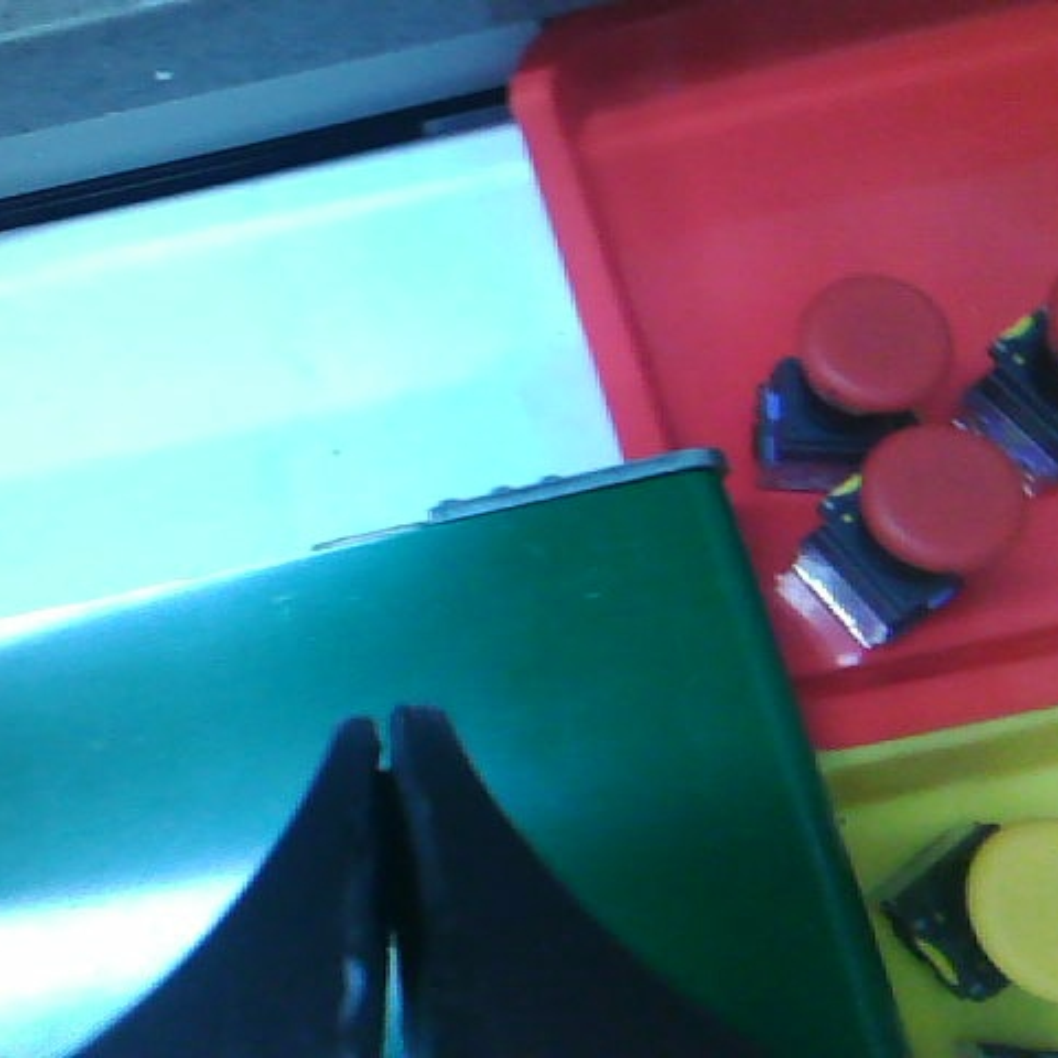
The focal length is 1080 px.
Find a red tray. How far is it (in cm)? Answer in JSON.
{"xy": [735, 155], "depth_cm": 38.5}
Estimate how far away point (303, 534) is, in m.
0.359
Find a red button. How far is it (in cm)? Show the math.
Pixel: (942, 494)
Opposite edges: (928, 570), (956, 427)
Size in the image = √((956 − 928)² + (570 − 427)²) = 146 px
Physical size ≈ 3.6 cm
Depth = focal length × physical size / size in the image = 1080 × 3.6 / 146 = 26.6 cm
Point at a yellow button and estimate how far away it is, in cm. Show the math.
Pixel: (1030, 876)
Opposite edges: (1029, 823), (1029, 992)
Size in the image = 992 − 823 = 169 px
Physical size ≈ 3.4 cm
Depth = focal length × physical size / size in the image = 1080 × 3.4 / 169 = 21.7 cm
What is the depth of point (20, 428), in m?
0.385
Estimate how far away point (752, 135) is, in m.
0.387
